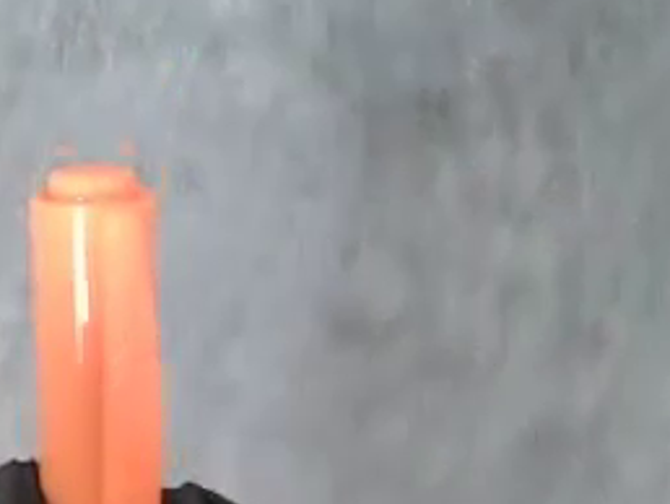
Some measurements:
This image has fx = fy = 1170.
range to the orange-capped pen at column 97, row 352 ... 118 millimeters
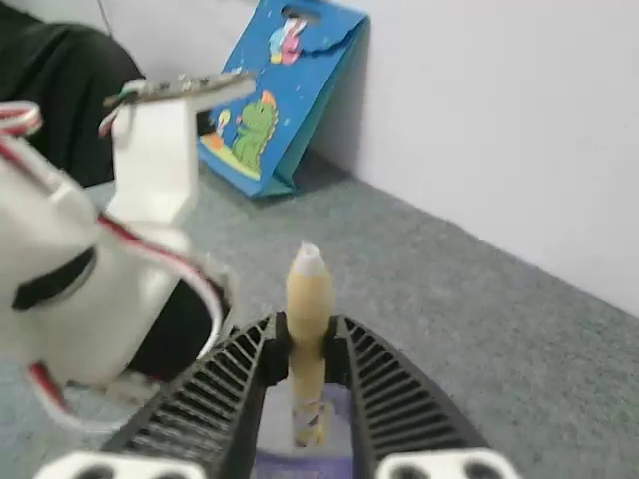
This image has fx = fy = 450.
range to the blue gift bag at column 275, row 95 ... 614 millimeters
